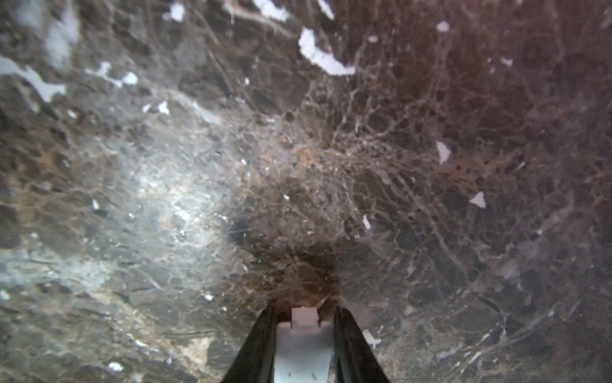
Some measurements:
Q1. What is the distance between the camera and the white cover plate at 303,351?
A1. 9.4 cm

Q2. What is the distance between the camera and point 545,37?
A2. 8.0 cm

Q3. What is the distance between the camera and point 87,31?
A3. 6.5 cm

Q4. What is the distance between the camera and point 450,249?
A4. 9.8 cm

